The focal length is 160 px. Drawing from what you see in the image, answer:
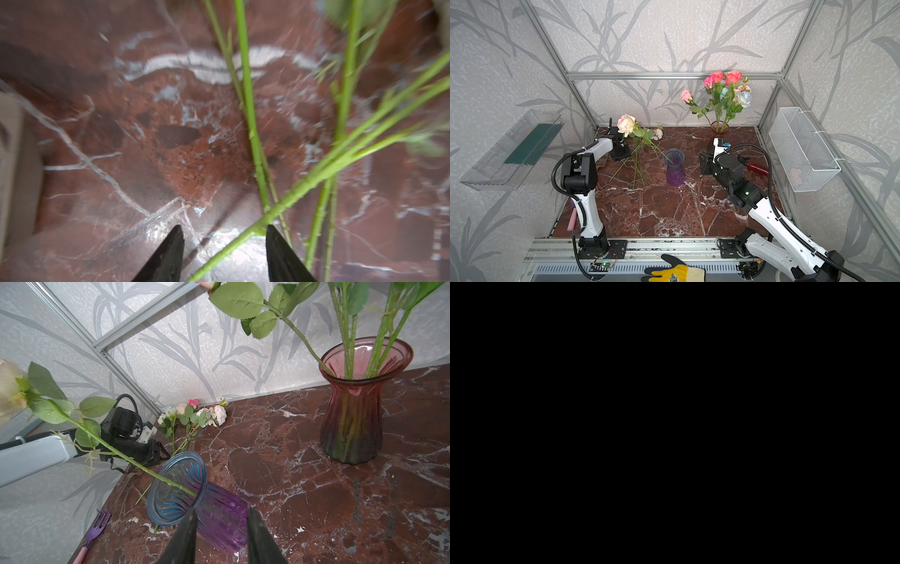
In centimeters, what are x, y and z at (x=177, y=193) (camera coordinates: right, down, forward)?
(-3.3, 3.4, 11.2)

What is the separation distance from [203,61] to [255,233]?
0.118m

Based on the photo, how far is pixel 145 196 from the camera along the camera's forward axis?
110 millimetres

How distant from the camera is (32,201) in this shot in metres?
0.098

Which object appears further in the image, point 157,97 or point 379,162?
point 379,162

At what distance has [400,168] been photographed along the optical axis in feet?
0.410

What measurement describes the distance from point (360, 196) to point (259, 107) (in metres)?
0.101

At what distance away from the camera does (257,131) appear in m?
0.111

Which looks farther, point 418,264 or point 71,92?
point 418,264

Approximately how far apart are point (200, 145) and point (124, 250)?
88 millimetres

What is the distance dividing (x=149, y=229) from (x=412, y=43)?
0.218 meters

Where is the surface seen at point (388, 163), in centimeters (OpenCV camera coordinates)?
(12.3, 1.5, 12.3)

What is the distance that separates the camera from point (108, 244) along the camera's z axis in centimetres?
11.2

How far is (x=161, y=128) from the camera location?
0.105 meters

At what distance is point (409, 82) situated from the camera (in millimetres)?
116

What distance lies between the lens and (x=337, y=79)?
0.111 m

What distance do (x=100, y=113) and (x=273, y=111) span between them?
111mm

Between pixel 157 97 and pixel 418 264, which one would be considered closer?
pixel 157 97

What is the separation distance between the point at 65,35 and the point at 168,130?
0.249ft

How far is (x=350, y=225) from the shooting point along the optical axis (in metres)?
0.128

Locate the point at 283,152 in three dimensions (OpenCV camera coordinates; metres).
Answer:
(0.041, 0.008, 0.115)
